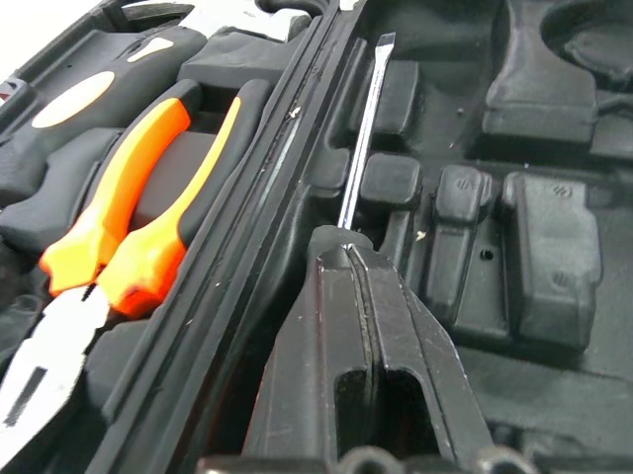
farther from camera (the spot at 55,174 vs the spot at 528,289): the spot at 55,174
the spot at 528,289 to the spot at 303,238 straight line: 6.1 cm
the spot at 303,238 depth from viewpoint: 11.5 cm
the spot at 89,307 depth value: 10.7 cm
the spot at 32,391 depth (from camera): 9.6 cm
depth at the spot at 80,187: 13.5 cm
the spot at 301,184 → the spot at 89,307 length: 7.0 cm
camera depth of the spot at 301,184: 12.3 cm
